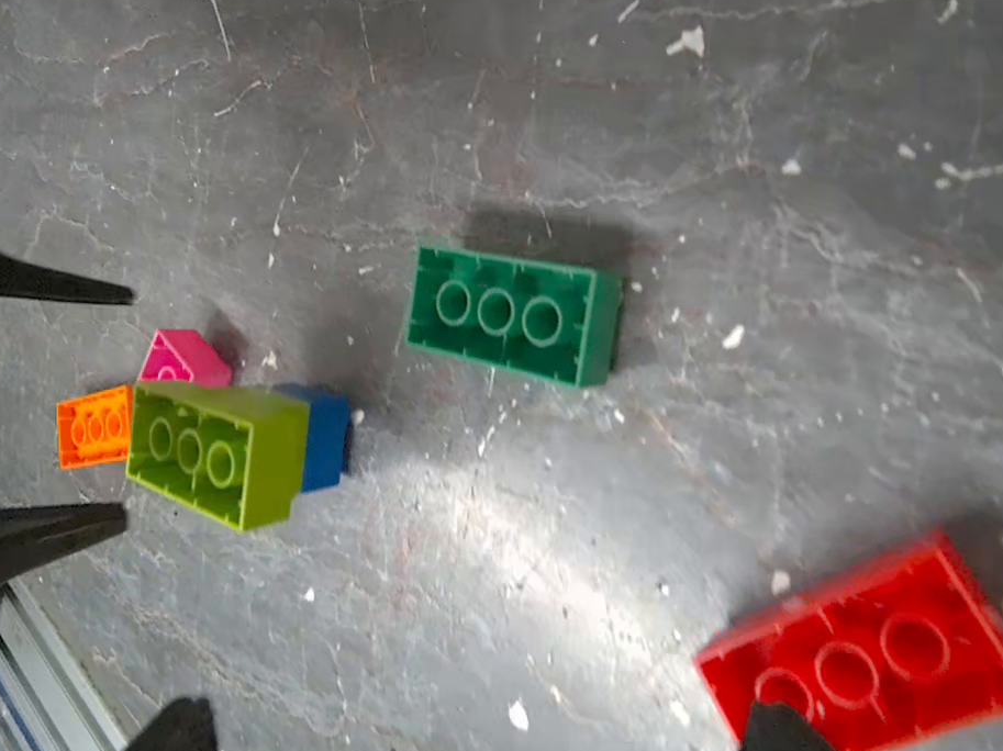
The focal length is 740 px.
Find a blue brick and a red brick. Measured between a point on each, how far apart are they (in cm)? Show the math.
Blue brick: at (321, 432), depth ≈ 27.3 cm
Red brick: at (873, 662), depth ≈ 17.3 cm
Difference in the image plane ≈ 15.6 cm
Depth difference = 27.3 - 17.3 = 10.0 cm
Distance = √(difference in the image plane² + depth difference²) = √(15.6² + 10.0²) = 18.5 cm
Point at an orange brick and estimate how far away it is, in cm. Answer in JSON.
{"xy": [96, 426], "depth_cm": 37.0}
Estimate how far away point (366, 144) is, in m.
0.29
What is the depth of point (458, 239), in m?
0.26
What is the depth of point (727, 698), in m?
0.19
